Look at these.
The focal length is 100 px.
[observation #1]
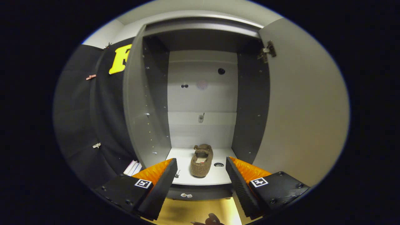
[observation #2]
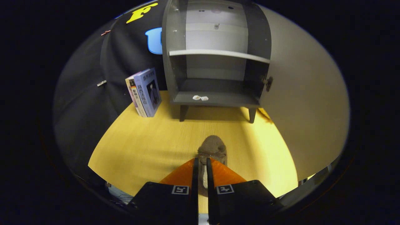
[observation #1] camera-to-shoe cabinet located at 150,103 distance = 29.3 centimetres
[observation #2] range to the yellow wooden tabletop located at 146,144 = 33.3 centimetres
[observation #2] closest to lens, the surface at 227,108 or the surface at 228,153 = the surface at 228,153
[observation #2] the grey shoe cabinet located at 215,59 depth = 48.8 centimetres
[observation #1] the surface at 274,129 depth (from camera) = 21.8 centimetres
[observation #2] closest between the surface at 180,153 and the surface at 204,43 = the surface at 180,153
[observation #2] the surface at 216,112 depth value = 47.1 centimetres
